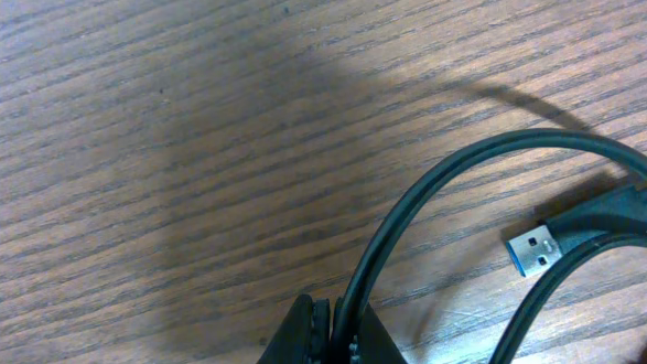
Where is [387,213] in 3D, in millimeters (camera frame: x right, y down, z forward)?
(20, 10, 111)

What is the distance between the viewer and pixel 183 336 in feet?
0.363

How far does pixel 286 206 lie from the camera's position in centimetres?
11.2

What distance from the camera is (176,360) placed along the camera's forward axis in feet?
0.361

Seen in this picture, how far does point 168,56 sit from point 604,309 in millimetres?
159

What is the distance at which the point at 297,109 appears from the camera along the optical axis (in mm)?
114

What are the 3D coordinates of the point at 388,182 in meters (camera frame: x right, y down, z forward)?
(0.020, 0.000, 0.112)

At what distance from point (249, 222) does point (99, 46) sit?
2.97 inches

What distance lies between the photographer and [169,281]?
0.112 meters

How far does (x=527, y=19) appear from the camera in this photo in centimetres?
11.4

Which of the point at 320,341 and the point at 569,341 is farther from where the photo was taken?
the point at 569,341

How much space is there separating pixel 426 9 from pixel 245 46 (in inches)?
2.34

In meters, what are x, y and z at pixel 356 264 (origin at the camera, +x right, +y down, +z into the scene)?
(0.010, 0.025, 0.110)

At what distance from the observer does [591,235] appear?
10.4 centimetres

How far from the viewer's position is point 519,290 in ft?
0.355

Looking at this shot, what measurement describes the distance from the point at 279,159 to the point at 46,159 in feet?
0.245

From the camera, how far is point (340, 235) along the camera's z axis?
11.1 centimetres

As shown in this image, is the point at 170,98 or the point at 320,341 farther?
the point at 170,98

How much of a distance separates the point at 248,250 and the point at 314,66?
62 millimetres

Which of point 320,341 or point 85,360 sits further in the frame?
point 85,360

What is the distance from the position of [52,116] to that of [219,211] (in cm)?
6.3
